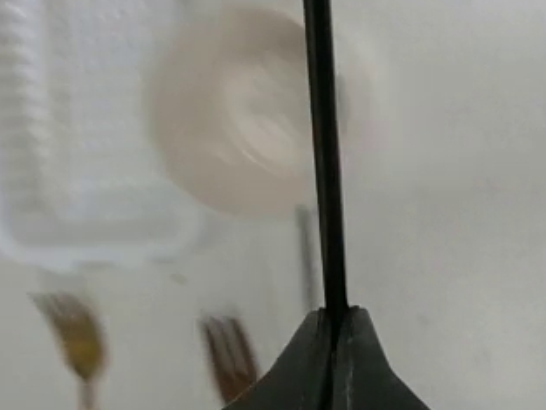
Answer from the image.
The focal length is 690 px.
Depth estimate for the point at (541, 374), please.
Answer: 0.314 m from the camera.
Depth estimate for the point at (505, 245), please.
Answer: 0.306 m from the camera.
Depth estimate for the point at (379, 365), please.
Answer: 0.105 m from the camera.
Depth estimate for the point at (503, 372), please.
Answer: 0.318 m from the camera.
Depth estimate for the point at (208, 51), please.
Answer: 0.317 m from the camera.
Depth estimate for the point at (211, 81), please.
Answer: 0.319 m from the camera.
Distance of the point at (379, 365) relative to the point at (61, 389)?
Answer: About 0.313 m, straight-line.
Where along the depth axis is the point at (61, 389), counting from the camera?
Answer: It's roughly 0.380 m from the lens.
